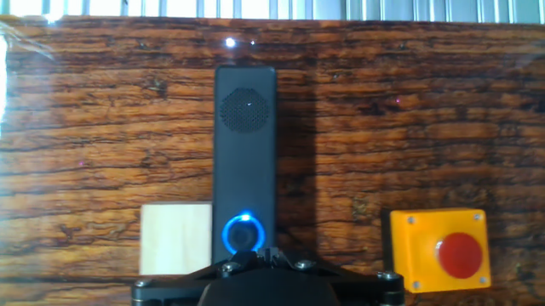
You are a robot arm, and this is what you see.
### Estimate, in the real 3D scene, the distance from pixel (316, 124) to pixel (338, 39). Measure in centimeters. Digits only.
10

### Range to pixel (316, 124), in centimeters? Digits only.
42

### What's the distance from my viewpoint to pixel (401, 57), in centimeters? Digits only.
44

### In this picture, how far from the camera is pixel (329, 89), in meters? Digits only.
0.43

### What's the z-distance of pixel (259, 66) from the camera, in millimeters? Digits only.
360

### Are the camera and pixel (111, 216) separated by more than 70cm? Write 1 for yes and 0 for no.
0

